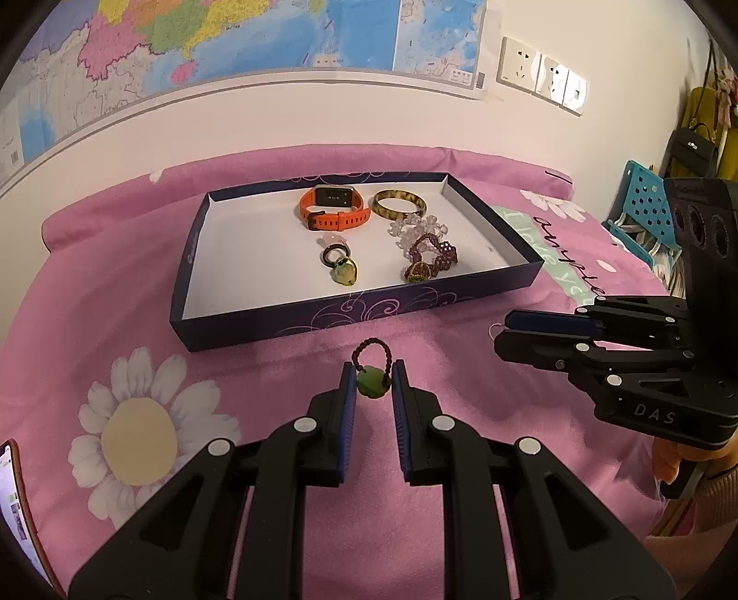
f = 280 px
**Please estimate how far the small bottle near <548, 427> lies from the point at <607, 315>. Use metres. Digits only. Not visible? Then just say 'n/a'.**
n/a

**Of the two, the point at <158, 440> and the point at <401, 314>, which is closest to the camera?**
point at <158, 440>

